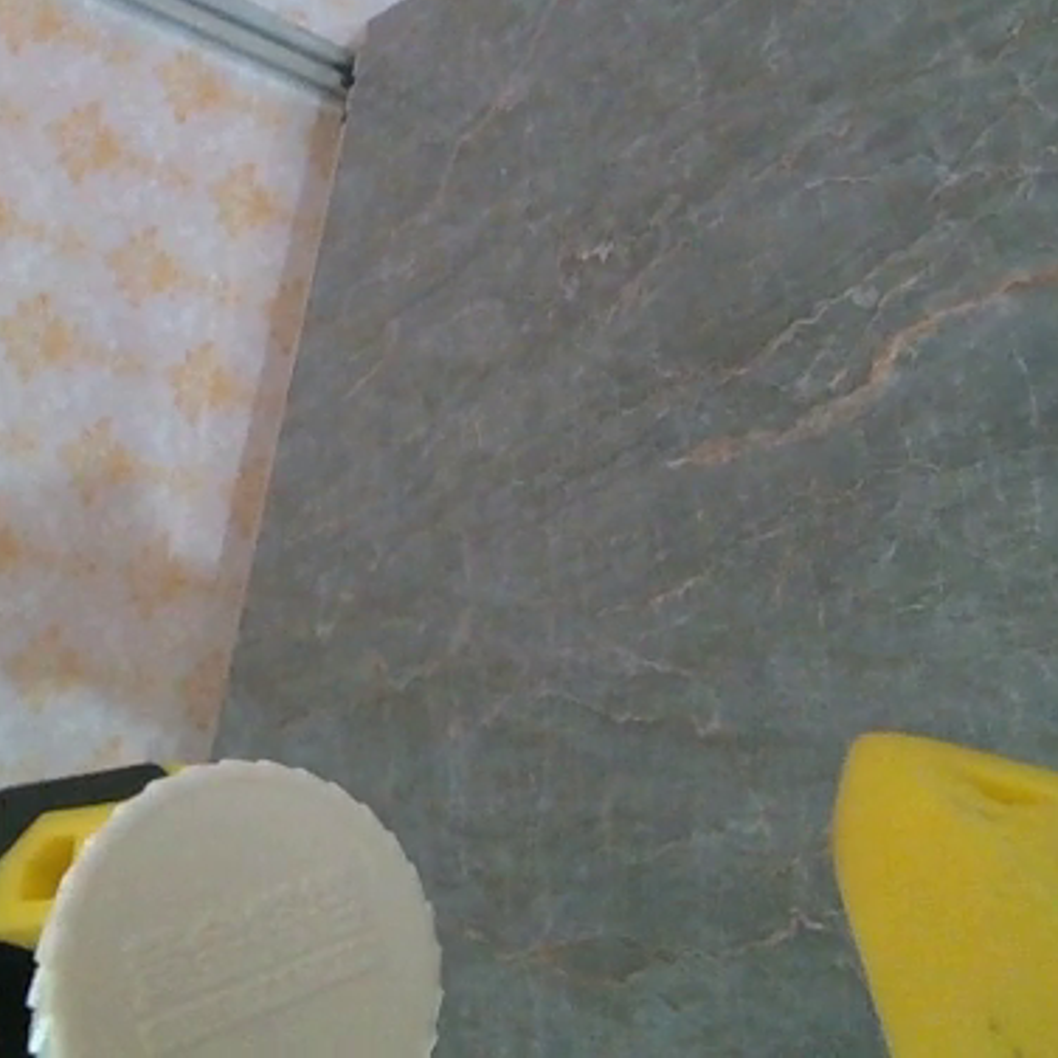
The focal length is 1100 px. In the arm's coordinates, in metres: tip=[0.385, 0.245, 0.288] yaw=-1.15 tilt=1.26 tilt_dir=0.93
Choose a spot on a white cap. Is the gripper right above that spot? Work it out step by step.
White cap: at (243, 915)
Where the gripper would land: right of the picture
Gap right in the picture ≈ -0.039 m
Gap up in the picture ≈ -0.008 m
Picture right, in the arm's axes = (cos(yaw), sin(yaw)) = (cos(-1.15), sin(-1.15)) = (0.408, -0.913)
Picture up, in the arm's axes = (-sin(yaw), cos(yaw)) = (0.913, 0.408)
Move = gap right × picture right + gap up × picture up = -0.039 × (0.408, -0.913) + (-0.008) × (0.913, 0.408) = (-0.023, 0.032) m
Goal = tip + move = (0.385, 0.245) + (-0.023, 0.032) = (0.362, 0.277) m
Length of the move = √((-0.023)² + 0.032²) = 0.039 m
Lined up (within 0.02 m)? 0.039 ≥ 0.02, so no
